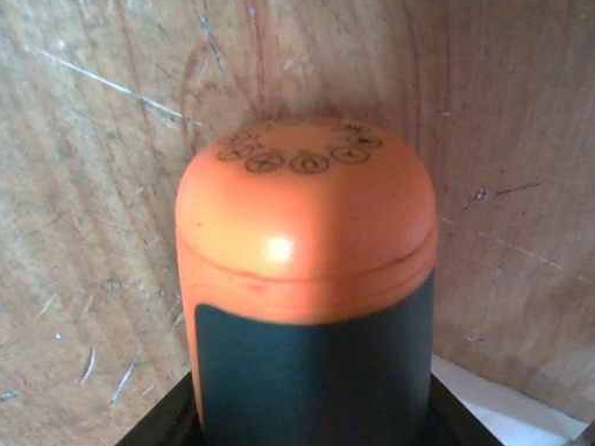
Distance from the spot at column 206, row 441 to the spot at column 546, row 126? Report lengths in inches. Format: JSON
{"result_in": 3.4}

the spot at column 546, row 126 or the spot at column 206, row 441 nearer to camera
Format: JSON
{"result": "spot at column 206, row 441"}

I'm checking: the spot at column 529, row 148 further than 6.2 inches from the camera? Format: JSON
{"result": false}

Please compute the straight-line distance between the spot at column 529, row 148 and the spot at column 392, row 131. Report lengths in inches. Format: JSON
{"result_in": 1.3}

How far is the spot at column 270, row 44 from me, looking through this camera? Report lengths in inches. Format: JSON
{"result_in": 2.6}

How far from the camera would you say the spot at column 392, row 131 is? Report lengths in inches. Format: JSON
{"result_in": 3.2}

